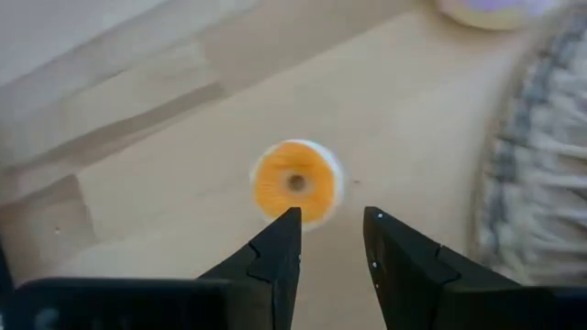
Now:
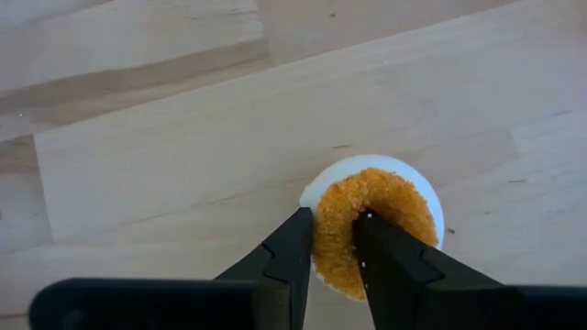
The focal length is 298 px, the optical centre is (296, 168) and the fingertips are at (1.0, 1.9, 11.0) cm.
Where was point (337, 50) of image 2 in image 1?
[266, 79]
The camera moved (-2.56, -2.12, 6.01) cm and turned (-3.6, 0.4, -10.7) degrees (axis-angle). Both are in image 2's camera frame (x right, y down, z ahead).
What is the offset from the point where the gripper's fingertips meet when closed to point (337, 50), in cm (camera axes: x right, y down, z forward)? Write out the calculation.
In image 1: (266, 79)
Lens distortion: small
With the camera's turn undone = (266, 79) rotated by (3.6, -0.4, 10.7) degrees = (282, 54)
Parallax in x = 282 - 337 = -55 px
Pixels from centre = 282 - 296 = -14 px
Depth = (focal length * move right - pixels from centre * move ahead) / parallax = (298 * (-2.56) - (-14) * 6.01) / (-55) = (-762.88 - (-84.14)) / (-55) = -678.74 / (-55) = 12.3 cm
Right of the camera = (x - centre x) * depth / focal length = (337 - 296) * 12.3 / 298 = 1.7 cm
Down from the camera = (y - centre y) * depth / focal length = (50 - 168) * 12.3 / 298 = -4.9 cm
Offset = (right, down, depth) - fingertips = (1.7, -4.9, 12.3) - (1.0, 1.9, 11.0) = (0.7, -6.8, 1.3) cm
Would the fingertips close on that exact spot? no
